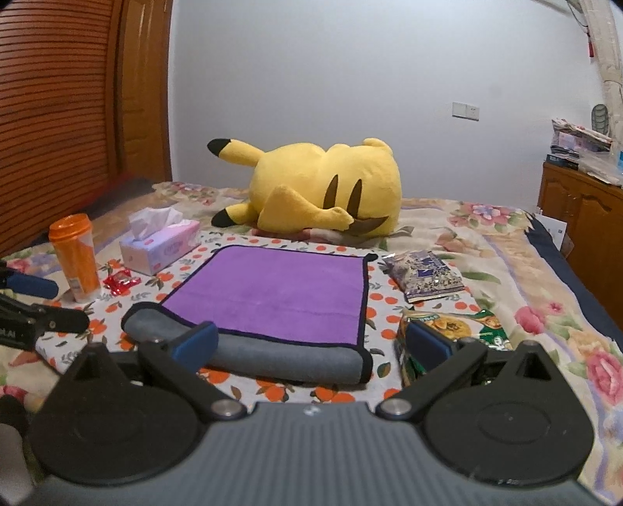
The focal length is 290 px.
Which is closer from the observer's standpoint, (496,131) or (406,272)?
(406,272)

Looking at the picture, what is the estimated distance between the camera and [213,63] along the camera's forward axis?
60.85 inches

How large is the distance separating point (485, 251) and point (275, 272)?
52.9cm

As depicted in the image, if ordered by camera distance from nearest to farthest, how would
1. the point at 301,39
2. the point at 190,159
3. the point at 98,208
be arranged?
the point at 98,208 < the point at 301,39 < the point at 190,159

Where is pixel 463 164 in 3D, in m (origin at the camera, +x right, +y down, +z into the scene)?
(0.907, -0.546, 1.511)

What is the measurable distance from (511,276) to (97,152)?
130.4cm

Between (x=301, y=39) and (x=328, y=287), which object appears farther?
(x=301, y=39)

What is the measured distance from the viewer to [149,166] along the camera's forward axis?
5.472ft

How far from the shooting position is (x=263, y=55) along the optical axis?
1.479 m

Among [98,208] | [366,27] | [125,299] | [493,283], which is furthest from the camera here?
[366,27]

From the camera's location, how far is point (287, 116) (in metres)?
1.628

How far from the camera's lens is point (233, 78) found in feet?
5.168

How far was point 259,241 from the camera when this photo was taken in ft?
2.070

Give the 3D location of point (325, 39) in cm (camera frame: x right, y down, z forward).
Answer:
(7.4, -128.3, 137.5)

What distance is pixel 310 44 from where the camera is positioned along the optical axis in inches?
55.29

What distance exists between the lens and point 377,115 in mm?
1519

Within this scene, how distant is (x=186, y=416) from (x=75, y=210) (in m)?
0.989

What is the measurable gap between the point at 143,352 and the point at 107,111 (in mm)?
1121

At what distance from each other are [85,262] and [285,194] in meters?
0.413

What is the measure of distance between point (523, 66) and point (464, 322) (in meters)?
1.867

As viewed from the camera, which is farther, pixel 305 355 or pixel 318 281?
pixel 318 281

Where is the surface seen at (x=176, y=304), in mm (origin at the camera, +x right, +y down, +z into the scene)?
(-202, 74, 390)

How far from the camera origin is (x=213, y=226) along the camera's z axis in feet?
2.523
